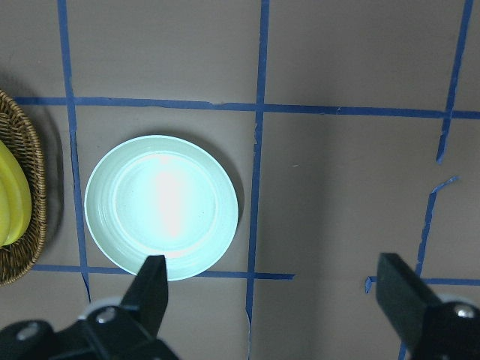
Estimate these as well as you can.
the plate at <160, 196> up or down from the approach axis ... Down
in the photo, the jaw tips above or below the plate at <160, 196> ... Below
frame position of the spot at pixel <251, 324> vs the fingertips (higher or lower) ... Lower
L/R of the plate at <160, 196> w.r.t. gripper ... Left
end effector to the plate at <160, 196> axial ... 11.8 inches
